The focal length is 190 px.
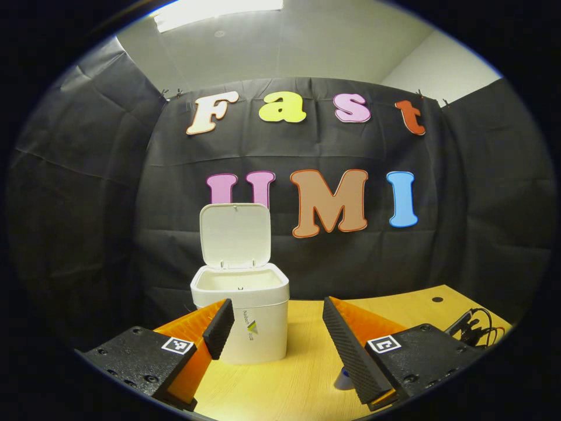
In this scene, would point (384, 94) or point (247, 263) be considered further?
point (384, 94)

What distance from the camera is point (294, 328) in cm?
48.5

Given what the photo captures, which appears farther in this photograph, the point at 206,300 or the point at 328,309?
the point at 206,300

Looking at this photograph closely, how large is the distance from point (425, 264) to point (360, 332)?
0.856 m

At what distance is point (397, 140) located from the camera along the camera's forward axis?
68.5 cm

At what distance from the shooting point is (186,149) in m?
0.808

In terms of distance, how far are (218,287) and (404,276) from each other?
781mm

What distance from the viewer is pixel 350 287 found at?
0.728 m

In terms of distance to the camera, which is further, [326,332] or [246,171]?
[246,171]

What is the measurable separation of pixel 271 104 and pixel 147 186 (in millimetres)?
796

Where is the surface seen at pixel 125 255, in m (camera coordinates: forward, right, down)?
(0.655, -0.773, 0.254)

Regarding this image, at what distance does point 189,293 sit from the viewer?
760 millimetres

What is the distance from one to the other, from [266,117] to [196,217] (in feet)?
2.046

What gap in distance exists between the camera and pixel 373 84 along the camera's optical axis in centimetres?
69.6

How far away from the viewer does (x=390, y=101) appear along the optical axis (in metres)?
0.680

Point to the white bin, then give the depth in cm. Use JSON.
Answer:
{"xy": [250, 303], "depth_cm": 29.8}

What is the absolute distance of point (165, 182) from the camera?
31.20 inches

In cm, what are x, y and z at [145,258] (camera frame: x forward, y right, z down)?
(74.2, -69.9, 28.2)
